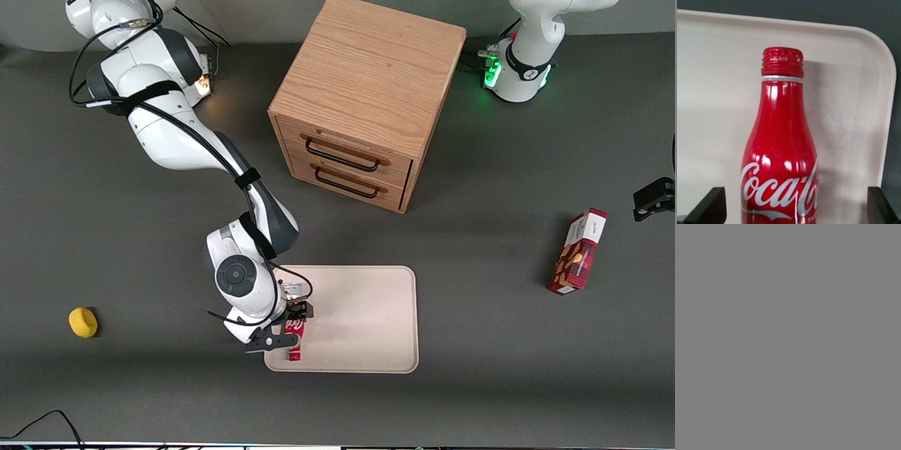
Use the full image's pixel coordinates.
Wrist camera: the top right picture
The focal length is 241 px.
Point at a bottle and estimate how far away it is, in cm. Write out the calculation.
Position in the image: (778, 165)
Endpoints: (744, 152), (815, 152)
Apparent size = 815 - 744 = 71 px
Real size: about 4.3 cm
Distance from the camera = focal length * real size / apparent size = 241 * 4.3 / 71 = 14.6 cm
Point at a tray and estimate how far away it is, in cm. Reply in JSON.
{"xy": [681, 83], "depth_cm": 19.4}
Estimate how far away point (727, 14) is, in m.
0.19
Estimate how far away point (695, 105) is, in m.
0.19
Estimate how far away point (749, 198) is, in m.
0.14
